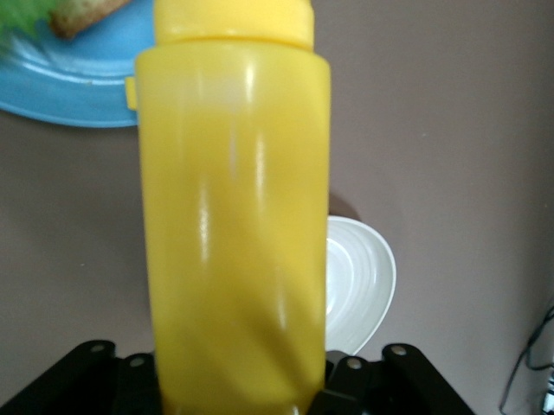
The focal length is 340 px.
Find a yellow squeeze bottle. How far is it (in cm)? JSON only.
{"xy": [231, 82], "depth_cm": 7.1}
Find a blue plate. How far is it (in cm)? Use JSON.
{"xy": [67, 82], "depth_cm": 17.1}
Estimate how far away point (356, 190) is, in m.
0.289
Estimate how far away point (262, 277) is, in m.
0.078
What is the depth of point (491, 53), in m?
0.280
